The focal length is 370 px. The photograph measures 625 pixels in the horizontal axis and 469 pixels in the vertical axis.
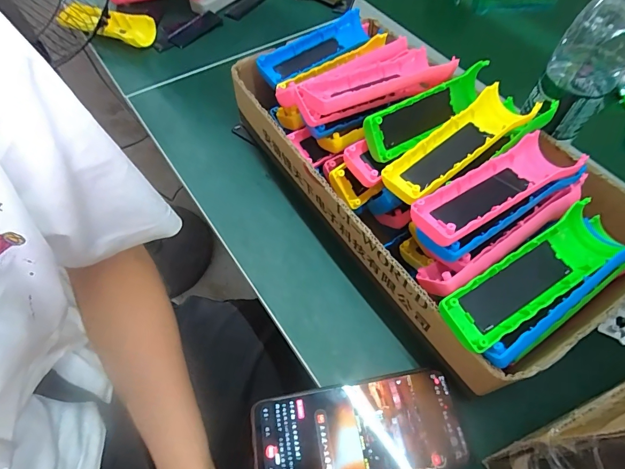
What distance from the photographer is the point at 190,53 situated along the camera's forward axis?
23.13 inches

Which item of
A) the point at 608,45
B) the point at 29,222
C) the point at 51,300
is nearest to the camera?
the point at 29,222

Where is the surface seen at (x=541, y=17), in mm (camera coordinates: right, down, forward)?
(496, -466, 790)

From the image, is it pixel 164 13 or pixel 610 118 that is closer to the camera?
pixel 610 118

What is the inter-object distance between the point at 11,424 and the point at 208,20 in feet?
2.01

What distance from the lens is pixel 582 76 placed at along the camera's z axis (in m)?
0.38

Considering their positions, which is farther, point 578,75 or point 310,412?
point 578,75

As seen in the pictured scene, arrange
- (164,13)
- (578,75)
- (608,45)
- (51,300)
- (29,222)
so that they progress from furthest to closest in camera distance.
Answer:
1. (164,13)
2. (578,75)
3. (608,45)
4. (51,300)
5. (29,222)

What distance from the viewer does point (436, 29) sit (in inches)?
36.06

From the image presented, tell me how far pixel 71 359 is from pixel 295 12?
0.63m

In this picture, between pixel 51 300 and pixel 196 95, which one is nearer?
pixel 51 300

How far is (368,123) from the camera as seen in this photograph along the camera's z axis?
1.044 ft

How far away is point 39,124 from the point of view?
225mm

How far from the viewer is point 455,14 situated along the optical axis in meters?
0.84

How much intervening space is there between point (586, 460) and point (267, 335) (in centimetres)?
32.1

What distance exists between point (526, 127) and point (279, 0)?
547mm

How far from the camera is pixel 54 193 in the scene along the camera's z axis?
25.4 cm

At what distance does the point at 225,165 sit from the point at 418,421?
367 mm

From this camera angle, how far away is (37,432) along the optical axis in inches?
11.38

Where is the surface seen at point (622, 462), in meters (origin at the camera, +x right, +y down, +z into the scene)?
(0.131, 0.097, 0.146)

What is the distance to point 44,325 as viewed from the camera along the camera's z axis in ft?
0.93

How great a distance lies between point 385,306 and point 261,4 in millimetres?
608

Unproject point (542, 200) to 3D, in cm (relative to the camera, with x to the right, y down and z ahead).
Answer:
(19.3, -2.7, 30.0)
